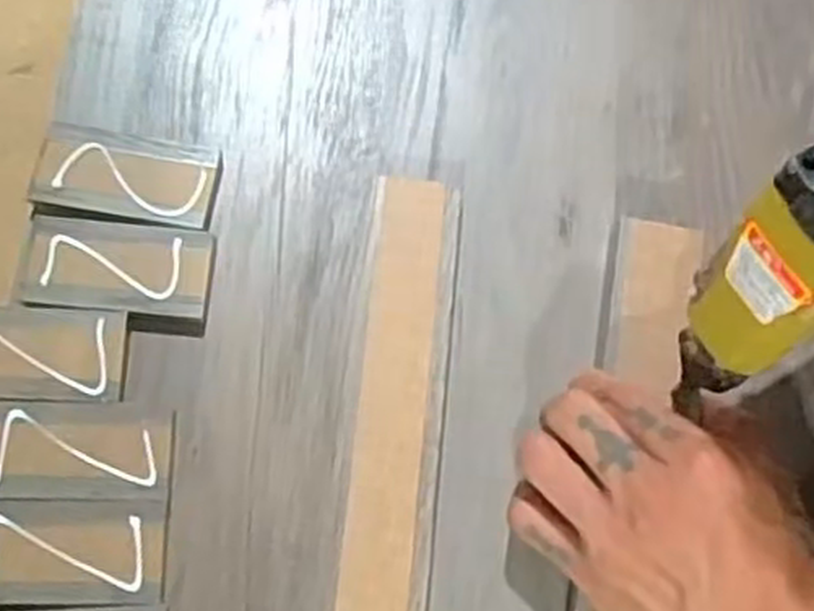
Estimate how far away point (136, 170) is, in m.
0.443
